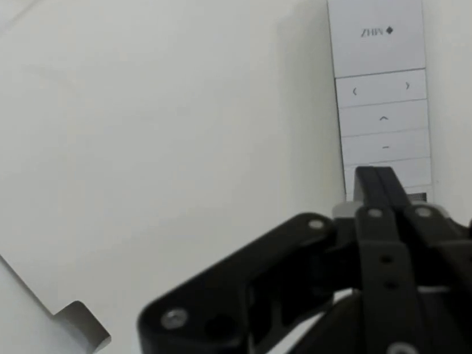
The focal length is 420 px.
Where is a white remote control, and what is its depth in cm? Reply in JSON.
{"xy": [376, 7], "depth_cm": 18.7}
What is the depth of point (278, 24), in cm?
20.4
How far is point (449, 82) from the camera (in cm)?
20.7
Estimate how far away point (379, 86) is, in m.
0.192
